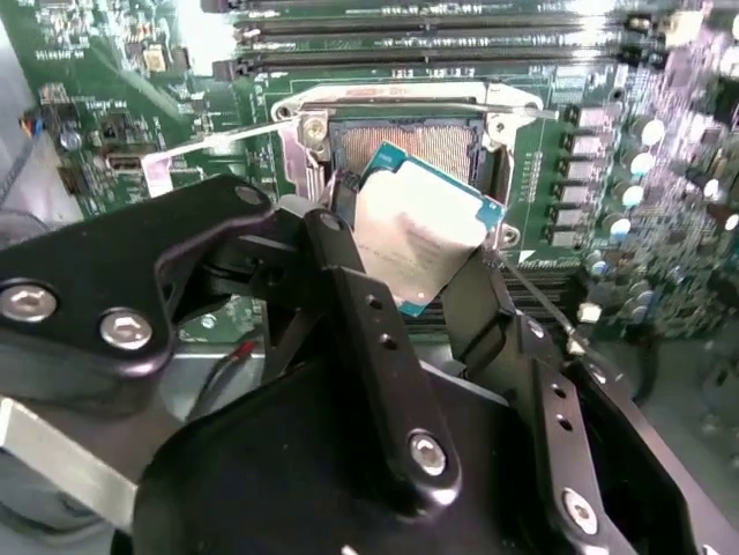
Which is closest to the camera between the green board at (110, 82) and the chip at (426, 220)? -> the chip
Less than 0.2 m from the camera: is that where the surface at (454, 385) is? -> yep
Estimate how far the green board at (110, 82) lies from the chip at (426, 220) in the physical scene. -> about 0.131 m
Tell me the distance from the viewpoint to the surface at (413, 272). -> about 0.157 m
